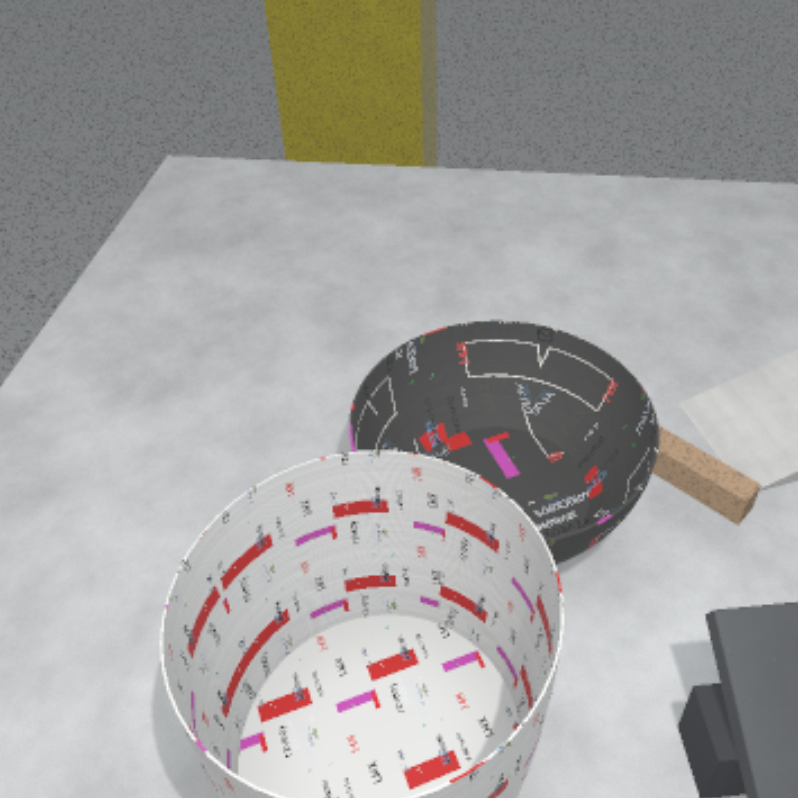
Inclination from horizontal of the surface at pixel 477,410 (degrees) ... 52°
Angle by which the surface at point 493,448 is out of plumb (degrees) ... 90°
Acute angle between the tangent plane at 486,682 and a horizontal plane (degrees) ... 1°
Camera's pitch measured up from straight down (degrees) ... 46°
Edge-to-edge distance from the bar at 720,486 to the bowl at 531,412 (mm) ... 19 mm
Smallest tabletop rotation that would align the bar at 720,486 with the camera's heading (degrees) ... 42°
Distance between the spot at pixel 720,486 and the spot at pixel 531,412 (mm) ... 138 mm
